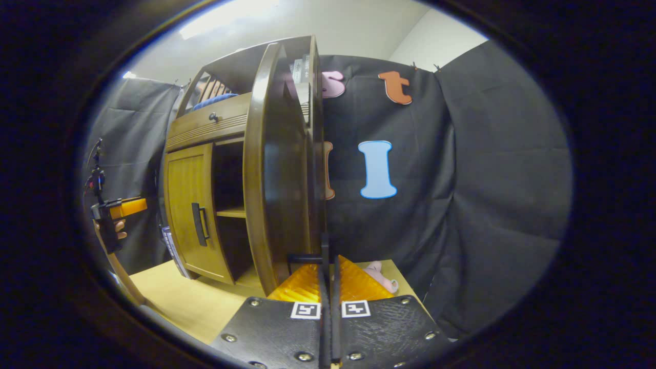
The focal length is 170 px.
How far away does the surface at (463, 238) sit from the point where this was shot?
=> 63.3 centimeters.
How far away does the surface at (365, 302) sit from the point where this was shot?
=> 6.3 centimeters.
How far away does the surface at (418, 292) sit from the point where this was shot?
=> 80.4 centimeters.
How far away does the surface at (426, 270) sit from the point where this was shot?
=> 78.3 centimeters.
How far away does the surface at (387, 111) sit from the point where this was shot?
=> 74.1 centimeters.
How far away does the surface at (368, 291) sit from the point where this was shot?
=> 7.7 centimeters.
